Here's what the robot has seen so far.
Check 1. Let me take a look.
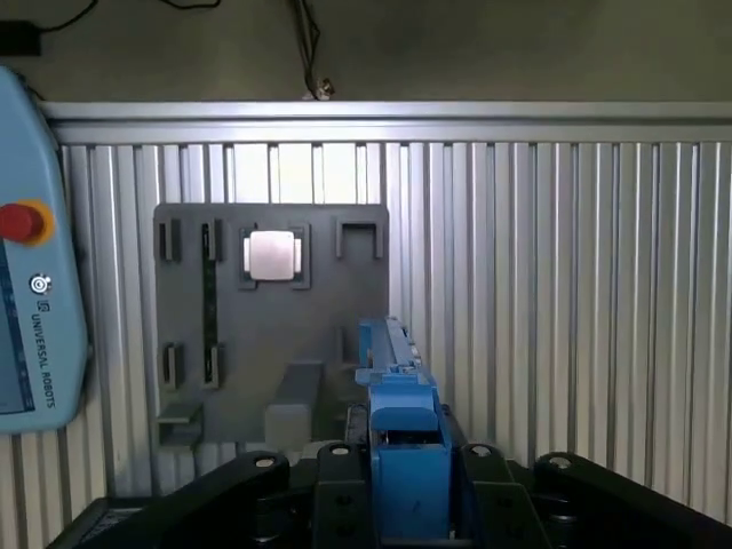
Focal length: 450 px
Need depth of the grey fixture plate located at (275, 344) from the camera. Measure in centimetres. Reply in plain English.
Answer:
The grey fixture plate located at (275, 344) sits 40.6cm from the camera.
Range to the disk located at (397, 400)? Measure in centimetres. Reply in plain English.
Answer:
The distance between the lens and the disk located at (397, 400) is 12.0cm.
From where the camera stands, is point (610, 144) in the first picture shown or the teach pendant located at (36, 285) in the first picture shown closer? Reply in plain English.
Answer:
Comparing how far point (610, 144) in the first picture shown and the teach pendant located at (36, 285) in the first picture shown are from the camera, the nearer is the teach pendant located at (36, 285) in the first picture shown.
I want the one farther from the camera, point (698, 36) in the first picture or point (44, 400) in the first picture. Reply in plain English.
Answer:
When point (698, 36) in the first picture and point (44, 400) in the first picture are compared by camera distance, the farther is point (698, 36) in the first picture.
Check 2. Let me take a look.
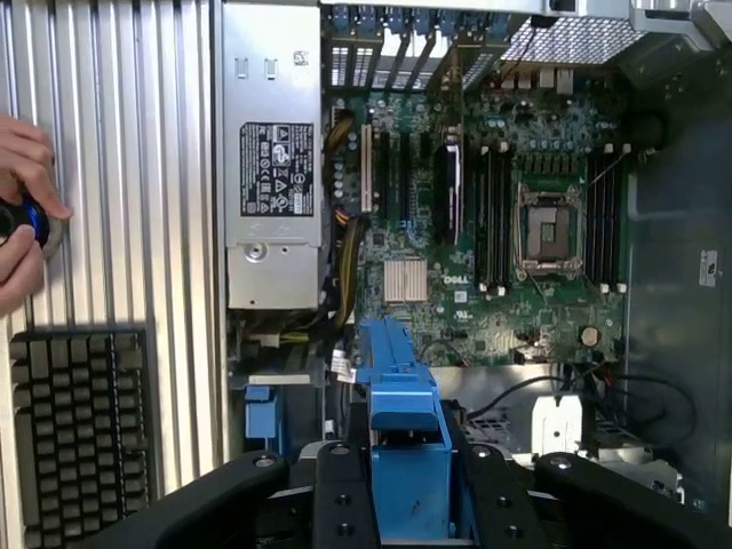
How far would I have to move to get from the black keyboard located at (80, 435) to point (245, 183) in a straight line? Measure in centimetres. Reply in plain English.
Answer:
The 3D distance between the black keyboard located at (80, 435) and point (245, 183) comes to 32.7cm.
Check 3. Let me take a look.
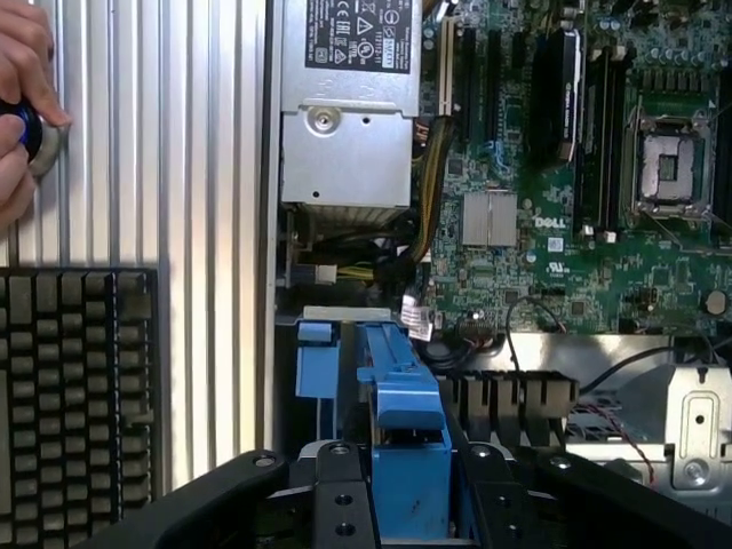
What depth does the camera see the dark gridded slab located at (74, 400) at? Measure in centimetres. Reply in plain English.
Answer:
The estimated depth of the dark gridded slab located at (74, 400) from the camera is 34.6cm.
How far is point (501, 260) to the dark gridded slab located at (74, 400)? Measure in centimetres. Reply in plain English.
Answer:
The 3D distance between point (501, 260) and the dark gridded slab located at (74, 400) comes to 35.8cm.
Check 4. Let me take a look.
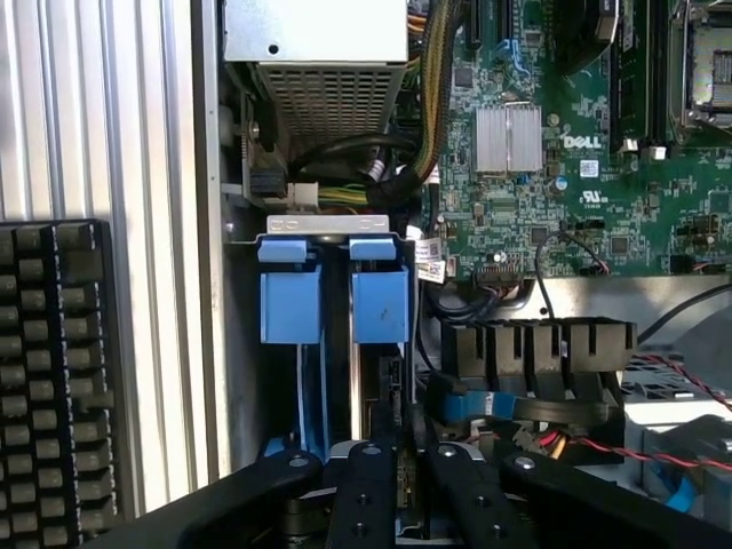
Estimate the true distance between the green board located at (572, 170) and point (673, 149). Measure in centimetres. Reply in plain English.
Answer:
The distance from the green board located at (572, 170) to point (673, 149) is 7.5cm.
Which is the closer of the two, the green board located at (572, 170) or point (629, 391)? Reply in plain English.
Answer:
For the green board located at (572, 170) versus point (629, 391), closer to the camera is point (629, 391).
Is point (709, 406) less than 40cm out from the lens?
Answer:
Yes.
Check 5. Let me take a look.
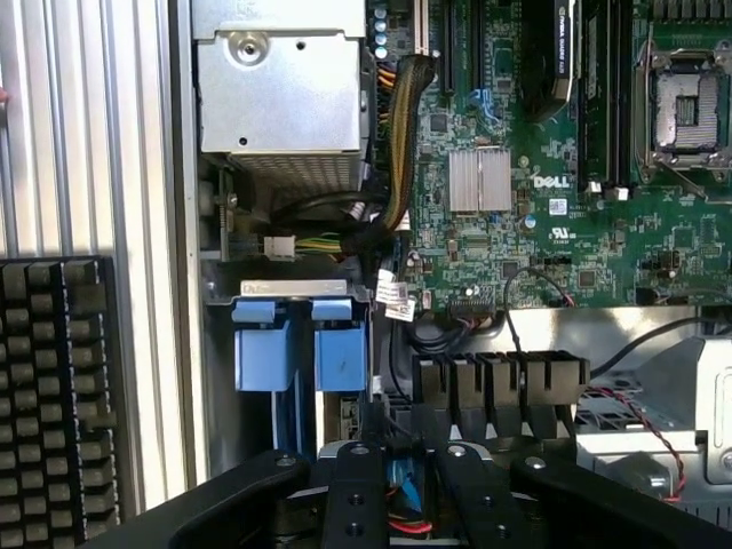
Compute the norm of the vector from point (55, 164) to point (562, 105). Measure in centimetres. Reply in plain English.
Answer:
The distance from point (55, 164) to point (562, 105) is 36.2cm.
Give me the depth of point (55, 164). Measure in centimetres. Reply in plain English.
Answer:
Measured from the camera, point (55, 164) is 34.0cm away.
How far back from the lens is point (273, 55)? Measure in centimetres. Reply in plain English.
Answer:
Point (273, 55) is at a depth of 17.4cm.
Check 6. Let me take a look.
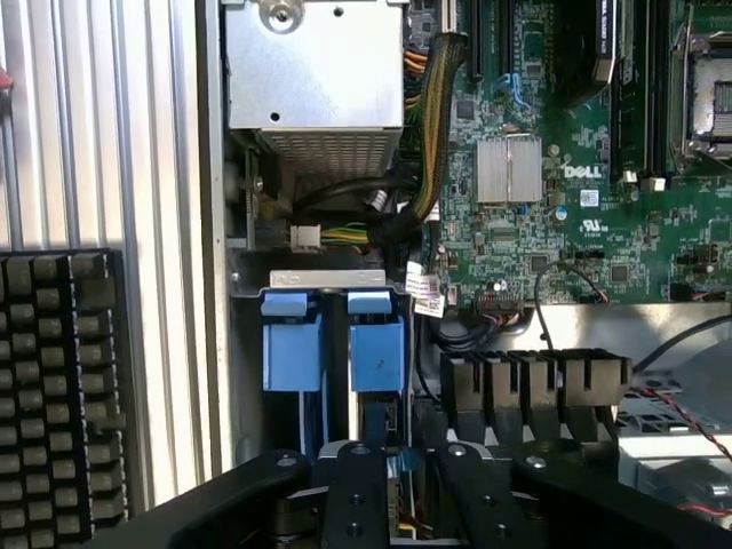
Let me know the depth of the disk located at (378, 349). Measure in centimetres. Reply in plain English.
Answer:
The depth of the disk located at (378, 349) is 17.6cm.
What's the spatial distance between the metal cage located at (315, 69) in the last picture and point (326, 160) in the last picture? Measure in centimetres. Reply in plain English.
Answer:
The distance from the metal cage located at (315, 69) in the last picture to point (326, 160) in the last picture is 5.8cm.
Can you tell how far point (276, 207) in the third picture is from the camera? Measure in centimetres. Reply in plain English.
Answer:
The depth of point (276, 207) in the third picture is 21.2cm.
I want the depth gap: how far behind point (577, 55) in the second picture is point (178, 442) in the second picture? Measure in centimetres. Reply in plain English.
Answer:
Relative to the camera, point (178, 442) in the second picture is deeper than point (577, 55) in the second picture by 8.7cm.
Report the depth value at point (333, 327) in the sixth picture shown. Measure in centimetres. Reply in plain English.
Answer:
The range from the camera to point (333, 327) in the sixth picture shown is 19.6cm.
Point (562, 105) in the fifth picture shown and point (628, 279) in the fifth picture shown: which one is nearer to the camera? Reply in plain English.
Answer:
Looking at point (562, 105) in the fifth picture shown and point (628, 279) in the fifth picture shown, the camera sits closer to point (562, 105) in the fifth picture shown.
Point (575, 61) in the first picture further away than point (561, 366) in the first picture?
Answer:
Yes.
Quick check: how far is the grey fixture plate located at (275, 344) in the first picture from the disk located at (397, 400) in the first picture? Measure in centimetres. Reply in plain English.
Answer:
The vector from the grey fixture plate located at (275, 344) in the first picture to the disk located at (397, 400) in the first picture has a length of 30.1cm.
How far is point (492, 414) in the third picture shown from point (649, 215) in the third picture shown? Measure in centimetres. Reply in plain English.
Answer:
Measured point to point, point (492, 414) in the third picture shown and point (649, 215) in the third picture shown are 21.8cm apart.
